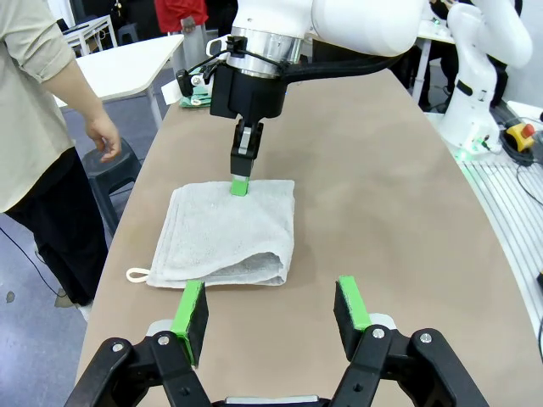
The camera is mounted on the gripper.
- Ignore everything else; how wide is the folded cream-white towel at (226, 229)? Report lengths in inches.
- 7.5 in
- Camera-to-folded cream-white towel at (226, 229) range? Report lengths in inches.
- 17.0 in
